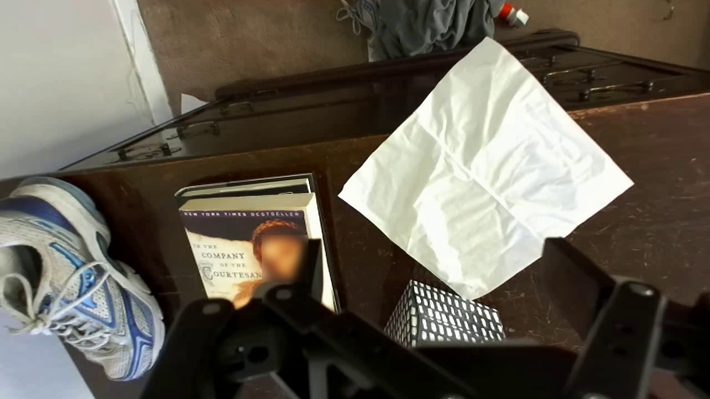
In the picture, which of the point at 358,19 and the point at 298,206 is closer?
the point at 298,206

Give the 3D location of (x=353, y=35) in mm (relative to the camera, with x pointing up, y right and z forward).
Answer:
(435, -13, 1057)

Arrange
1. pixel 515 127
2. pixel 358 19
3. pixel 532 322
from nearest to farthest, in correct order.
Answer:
pixel 515 127 < pixel 532 322 < pixel 358 19

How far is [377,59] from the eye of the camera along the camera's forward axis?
1049mm

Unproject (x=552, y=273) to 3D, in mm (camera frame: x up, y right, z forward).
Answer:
(-27, 72, 152)

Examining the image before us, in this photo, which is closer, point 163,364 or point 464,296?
point 163,364

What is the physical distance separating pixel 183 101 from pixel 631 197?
3.772ft

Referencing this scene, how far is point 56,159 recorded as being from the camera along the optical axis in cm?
83.3

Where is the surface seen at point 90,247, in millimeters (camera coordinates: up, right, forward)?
(-50, -296, 451)

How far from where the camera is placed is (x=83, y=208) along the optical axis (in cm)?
44.6

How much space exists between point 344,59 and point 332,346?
107.8cm

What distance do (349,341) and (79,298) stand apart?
1.533ft

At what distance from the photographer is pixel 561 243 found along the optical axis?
0.489 feet

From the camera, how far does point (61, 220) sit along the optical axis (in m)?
0.427

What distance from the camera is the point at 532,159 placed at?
386mm

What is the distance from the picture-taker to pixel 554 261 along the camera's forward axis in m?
0.150

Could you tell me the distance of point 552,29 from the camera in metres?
1.001

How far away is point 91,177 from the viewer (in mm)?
457

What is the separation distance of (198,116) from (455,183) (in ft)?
1.955

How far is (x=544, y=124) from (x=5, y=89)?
91.5 centimetres

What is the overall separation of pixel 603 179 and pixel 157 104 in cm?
113.7

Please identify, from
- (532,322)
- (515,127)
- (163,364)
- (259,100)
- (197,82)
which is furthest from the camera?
(197,82)

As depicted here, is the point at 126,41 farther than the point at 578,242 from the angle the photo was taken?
Yes
